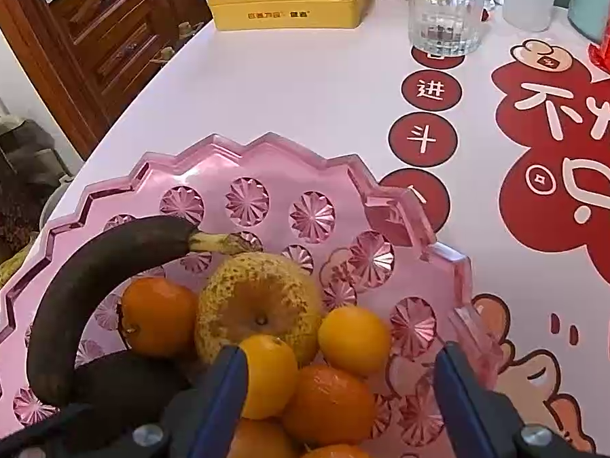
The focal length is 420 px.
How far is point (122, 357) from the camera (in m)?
0.187
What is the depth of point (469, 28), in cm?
36.5
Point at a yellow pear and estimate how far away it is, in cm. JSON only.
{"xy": [265, 302], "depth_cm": 18.9}
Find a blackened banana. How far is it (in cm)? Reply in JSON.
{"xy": [81, 302], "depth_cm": 19.5}
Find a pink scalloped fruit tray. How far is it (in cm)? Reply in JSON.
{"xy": [339, 213], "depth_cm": 22.7}
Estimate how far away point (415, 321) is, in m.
0.195
